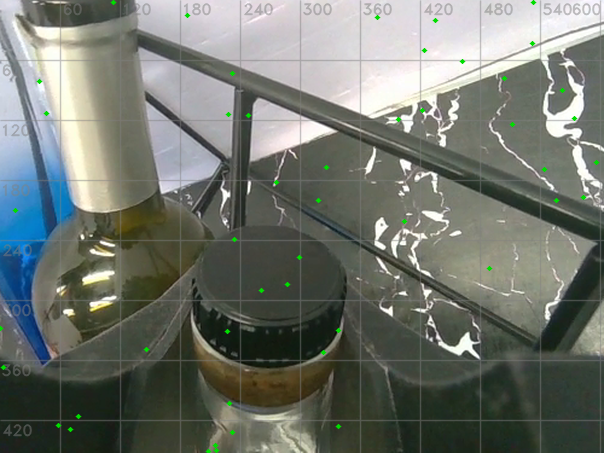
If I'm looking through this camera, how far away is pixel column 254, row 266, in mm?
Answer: roughly 87 mm
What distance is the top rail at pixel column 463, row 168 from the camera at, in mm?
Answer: roughly 85 mm
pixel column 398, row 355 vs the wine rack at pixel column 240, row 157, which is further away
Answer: the wine rack at pixel column 240, row 157
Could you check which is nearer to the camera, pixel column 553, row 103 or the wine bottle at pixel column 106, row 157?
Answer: the wine bottle at pixel column 106, row 157
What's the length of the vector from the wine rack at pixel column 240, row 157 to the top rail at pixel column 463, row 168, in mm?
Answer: roughly 64 mm
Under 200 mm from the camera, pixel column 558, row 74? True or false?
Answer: false
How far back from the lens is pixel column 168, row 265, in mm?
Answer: roughly 159 mm
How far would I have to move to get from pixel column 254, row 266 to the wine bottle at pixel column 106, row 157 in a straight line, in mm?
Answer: roughly 76 mm
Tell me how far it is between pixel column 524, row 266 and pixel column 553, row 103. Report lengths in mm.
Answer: roughly 96 mm
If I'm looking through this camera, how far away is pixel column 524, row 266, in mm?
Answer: roughly 263 mm
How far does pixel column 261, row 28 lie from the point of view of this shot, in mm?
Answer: roughly 255 mm
